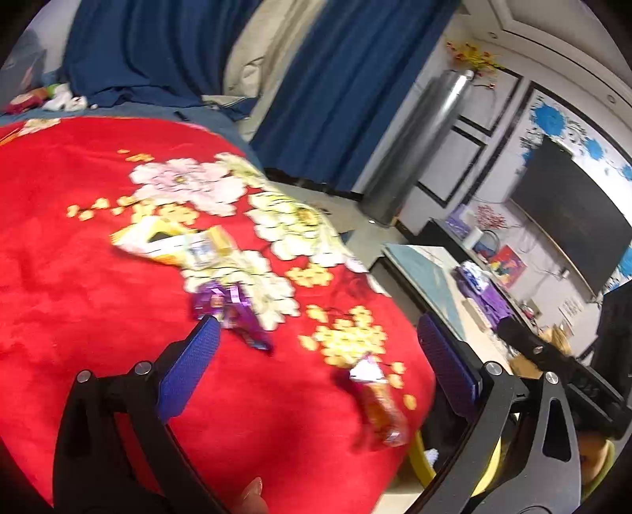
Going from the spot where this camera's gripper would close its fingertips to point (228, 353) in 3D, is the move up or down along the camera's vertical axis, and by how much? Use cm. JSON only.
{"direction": "down", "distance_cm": 3.9}

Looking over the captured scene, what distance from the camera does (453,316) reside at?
72.3 cm

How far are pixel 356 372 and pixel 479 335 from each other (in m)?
0.81

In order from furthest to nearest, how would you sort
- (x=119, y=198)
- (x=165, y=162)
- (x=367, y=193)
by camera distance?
(x=367, y=193) → (x=165, y=162) → (x=119, y=198)

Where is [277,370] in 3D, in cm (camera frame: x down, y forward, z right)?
(8.9, 16.7, -2.9)

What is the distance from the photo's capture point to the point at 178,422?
9.8 centimetres

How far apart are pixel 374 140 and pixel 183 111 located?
1651mm

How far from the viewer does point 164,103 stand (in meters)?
0.92

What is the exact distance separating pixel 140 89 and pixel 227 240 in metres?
1.36

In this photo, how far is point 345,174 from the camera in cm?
217.8

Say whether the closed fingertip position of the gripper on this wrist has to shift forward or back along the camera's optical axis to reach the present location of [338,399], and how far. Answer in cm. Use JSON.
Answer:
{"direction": "forward", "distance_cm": 3.3}

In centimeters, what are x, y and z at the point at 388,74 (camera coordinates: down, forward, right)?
(-151.7, 161.0, 62.3)

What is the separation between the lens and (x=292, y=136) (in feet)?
5.61

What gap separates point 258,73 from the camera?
3.864 ft

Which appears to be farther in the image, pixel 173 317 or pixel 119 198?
pixel 119 198

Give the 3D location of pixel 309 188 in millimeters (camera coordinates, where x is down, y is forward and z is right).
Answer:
(-591, 2220, -62)

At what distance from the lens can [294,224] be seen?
331mm

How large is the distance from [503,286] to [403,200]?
129.8 centimetres

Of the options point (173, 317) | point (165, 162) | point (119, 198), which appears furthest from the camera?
point (165, 162)

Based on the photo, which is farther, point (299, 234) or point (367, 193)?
point (367, 193)

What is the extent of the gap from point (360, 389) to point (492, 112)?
2.70m

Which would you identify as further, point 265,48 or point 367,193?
point 367,193

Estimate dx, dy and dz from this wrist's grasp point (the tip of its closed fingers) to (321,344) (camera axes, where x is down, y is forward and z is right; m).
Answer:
(0.050, 0.079, 0.005)

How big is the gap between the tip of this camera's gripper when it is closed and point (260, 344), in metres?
0.07

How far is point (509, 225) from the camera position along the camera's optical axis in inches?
63.72

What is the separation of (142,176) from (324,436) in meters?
0.35

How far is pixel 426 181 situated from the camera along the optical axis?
7.430 feet
